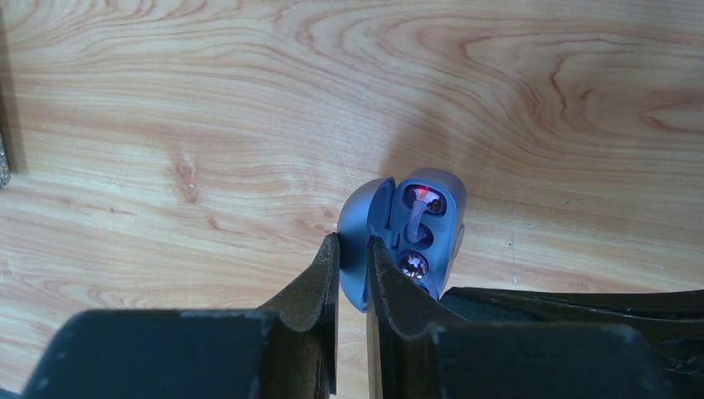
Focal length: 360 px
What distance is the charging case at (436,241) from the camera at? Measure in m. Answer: 0.145 m
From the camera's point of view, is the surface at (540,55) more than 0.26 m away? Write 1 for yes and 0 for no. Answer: 0
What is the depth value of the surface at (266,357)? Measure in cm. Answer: 3.7 cm
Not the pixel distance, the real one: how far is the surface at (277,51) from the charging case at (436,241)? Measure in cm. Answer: 11.9 cm
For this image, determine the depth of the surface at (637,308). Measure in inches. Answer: 3.9 in
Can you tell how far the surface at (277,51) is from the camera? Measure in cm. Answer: 17.6 cm
